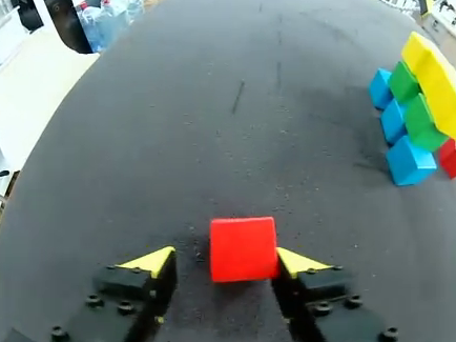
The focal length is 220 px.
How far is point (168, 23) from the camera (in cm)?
25.4
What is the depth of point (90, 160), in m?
0.152
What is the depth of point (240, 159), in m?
0.153
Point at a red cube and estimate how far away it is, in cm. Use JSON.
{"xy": [244, 247], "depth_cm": 9.8}
